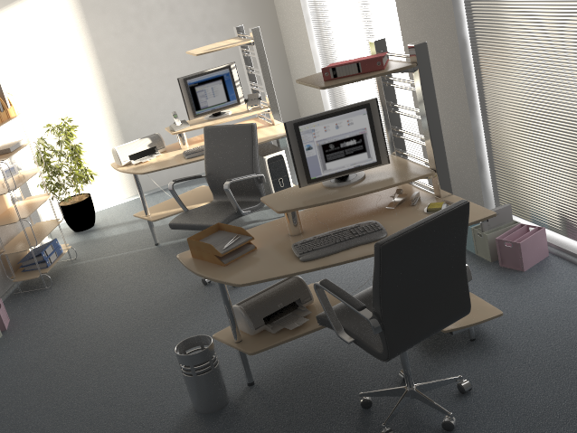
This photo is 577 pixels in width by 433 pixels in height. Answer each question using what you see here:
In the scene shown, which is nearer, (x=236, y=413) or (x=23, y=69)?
(x=236, y=413)

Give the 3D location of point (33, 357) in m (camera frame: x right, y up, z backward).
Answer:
(-1.74, -0.97, -5.40)

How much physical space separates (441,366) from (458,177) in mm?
2135

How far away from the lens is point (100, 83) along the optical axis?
8138 millimetres

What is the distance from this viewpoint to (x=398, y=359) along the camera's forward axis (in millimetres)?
4331

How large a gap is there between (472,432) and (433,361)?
657 millimetres

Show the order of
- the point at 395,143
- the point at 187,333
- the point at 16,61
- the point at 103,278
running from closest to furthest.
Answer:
the point at 395,143, the point at 187,333, the point at 103,278, the point at 16,61

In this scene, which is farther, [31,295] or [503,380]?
[31,295]

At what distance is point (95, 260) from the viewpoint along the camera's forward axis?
22.9 ft

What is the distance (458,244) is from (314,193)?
1.16 m

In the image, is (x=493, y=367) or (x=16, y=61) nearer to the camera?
(x=493, y=367)

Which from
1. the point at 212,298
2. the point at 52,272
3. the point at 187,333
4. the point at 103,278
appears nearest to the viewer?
the point at 187,333

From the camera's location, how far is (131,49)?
26.8 feet

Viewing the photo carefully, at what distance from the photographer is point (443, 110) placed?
5.85m

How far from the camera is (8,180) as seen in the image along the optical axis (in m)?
6.55

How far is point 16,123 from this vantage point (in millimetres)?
7956

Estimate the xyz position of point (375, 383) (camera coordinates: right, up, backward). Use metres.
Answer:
(0.45, -0.87, -4.16)

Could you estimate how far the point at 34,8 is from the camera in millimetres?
7760

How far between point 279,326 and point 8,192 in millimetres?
3036

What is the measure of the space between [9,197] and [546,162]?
174 inches

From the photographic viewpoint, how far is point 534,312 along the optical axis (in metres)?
4.47

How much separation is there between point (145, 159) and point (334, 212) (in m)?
2.75

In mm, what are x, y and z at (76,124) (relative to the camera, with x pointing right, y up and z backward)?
(-2172, 944, -8155)
